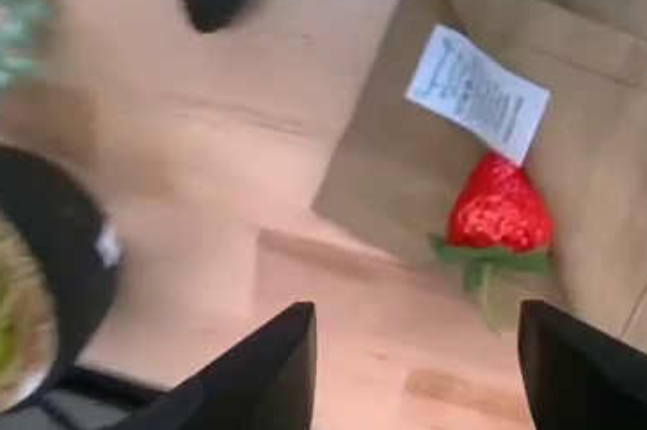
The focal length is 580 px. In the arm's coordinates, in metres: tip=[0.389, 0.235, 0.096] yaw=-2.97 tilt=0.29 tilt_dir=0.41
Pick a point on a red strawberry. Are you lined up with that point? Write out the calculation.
Red strawberry: pixel (498, 226)
Where the gripper would land: (477, 183)
Gap right in the image ~ 0.008 m
Gap up in the image ~ -0.013 m
Image right, in the arm's axes = (cos(yaw), sin(yaw)) = (cos(-2.97), sin(-2.97)) = (-0.985, -0.171)
Image up, in the arm's axes = (-sin(yaw), cos(yaw)) = (0.171, -0.985)
Move = gap right * image right + gap up * image up = 0.008 * (-0.985, -0.171) + (-0.013) * (0.171, -0.985) = (-0.010, 0.011) m
Target = tip + move = (0.389, 0.235) + (-0.010, 0.011) = (0.379, 0.246) m
Distance to move = sqrt((-0.010)**2 + 0.011**2) = 0.015 m
Lined up (within 0.02 m)? 0.015 < 0.02, so yes
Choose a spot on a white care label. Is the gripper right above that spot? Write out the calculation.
White care label: pixel (463, 86)
Where the gripper would land: (477, 183)
Gap right in the image ~ -0.008 m
Gap up in the image ~ 0.027 m
Image right, in the arm's axes = (cos(yaw), sin(yaw)) = (cos(-2.97), sin(-2.97)) = (-0.985, -0.171)
Image up, in the arm's axes = (-sin(yaw), cos(yaw)) = (0.171, -0.985)
Move = gap right * image right + gap up * image up = -0.008 * (-0.985, -0.171) + 0.027 * (0.171, -0.985) = (0.012, -0.025) m
Target = tip + move = (0.389, 0.235) + (0.012, -0.025) = (0.401, 0.210) m
Distance to move = sqrt(0.012**2 + (-0.025)**2) = 0.028 m
Lined up (within 0.02 m)? 0.028 >= 0.02, so no
